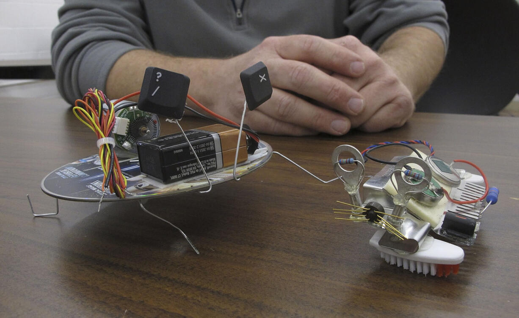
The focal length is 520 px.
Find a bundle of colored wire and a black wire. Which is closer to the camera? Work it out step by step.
Bundle of colored wire: pixel (103, 129), depth ≈ 23.1 cm
Black wire: pixel (222, 121), depth ≈ 27.8 cm
Depths: 23.1 < 27.8
Closer to the camera: bundle of colored wire
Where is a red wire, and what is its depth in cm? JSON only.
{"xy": [197, 105], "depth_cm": 25.6}
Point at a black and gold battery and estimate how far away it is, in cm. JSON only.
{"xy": [181, 157], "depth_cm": 23.3}
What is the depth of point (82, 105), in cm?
24.2
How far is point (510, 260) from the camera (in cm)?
20.8
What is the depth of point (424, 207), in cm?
21.8
